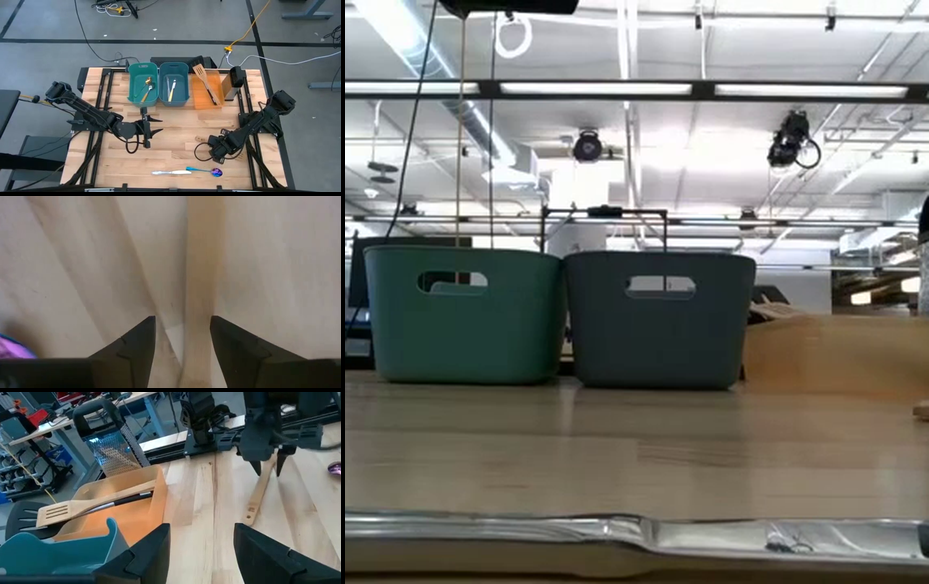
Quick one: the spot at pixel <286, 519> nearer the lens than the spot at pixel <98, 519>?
yes
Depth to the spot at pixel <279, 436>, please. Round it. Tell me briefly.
Maybe 33 cm.
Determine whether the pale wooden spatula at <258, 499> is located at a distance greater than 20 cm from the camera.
yes
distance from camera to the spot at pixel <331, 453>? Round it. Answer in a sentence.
I'd say 43 cm.
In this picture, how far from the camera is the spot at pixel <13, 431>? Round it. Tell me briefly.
About 237 cm.
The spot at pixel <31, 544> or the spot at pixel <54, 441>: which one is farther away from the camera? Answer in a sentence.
The spot at pixel <54, 441> is more distant.
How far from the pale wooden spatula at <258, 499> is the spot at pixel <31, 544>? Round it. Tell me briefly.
About 47 cm, straight-line.
